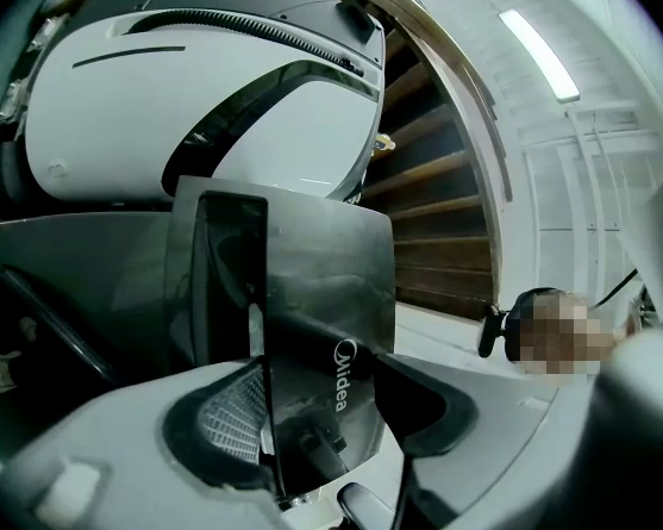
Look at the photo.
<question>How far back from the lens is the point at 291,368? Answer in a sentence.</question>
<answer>The camera sees the point at 291,368 at a depth of 87 mm.</answer>
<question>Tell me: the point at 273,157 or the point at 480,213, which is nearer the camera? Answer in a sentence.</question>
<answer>Measured from the camera, the closer of the point at 273,157 and the point at 480,213 is the point at 273,157.</answer>
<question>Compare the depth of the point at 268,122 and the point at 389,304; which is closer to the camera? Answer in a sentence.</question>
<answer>Of the point at 268,122 and the point at 389,304, the shallower in depth is the point at 389,304.</answer>
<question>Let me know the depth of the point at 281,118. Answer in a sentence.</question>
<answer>The camera is separated from the point at 281,118 by 282 mm.</answer>
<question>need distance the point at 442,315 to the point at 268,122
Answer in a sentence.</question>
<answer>In the real scene, the point at 442,315 and the point at 268,122 are separated by 1882 mm, point to point.</answer>
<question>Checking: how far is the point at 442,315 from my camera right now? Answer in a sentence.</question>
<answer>The scene depth at the point at 442,315 is 1547 mm.</answer>
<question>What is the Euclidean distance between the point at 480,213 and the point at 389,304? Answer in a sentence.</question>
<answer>In the real scene, the point at 480,213 and the point at 389,304 are separated by 1351 mm, point to point.</answer>
